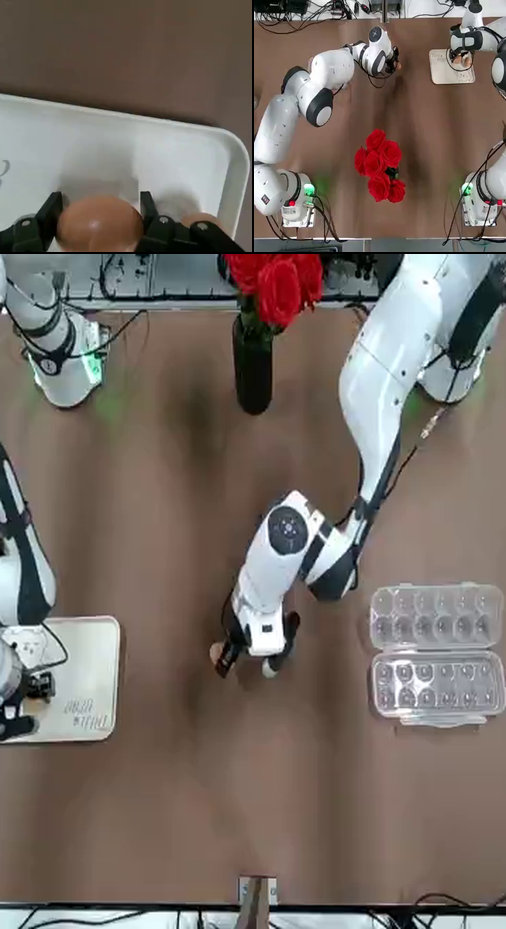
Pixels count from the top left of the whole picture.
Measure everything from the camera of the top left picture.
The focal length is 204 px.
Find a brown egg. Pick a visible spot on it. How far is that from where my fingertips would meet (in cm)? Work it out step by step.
Where the fingertips would meet: at (102, 198), depth ~ 15.6 cm
Brown egg: at (98, 226), depth ~ 11.9 cm
Ahead = object depth - fingertip depth = 11.9 - 15.6 = -3.7 cm
Right of the fingertips ~ 0.0 cm
Down from the fingertips ~ 0.4 cm
Straight-line distance = sqrt(ahead**2 + right**2 + down**2) = sqrt((-3.7)**2 + 0.0**2 + 0.4**2) = 3.7 cm
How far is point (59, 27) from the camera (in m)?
0.143
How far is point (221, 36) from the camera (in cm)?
15.7
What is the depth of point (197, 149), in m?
0.164
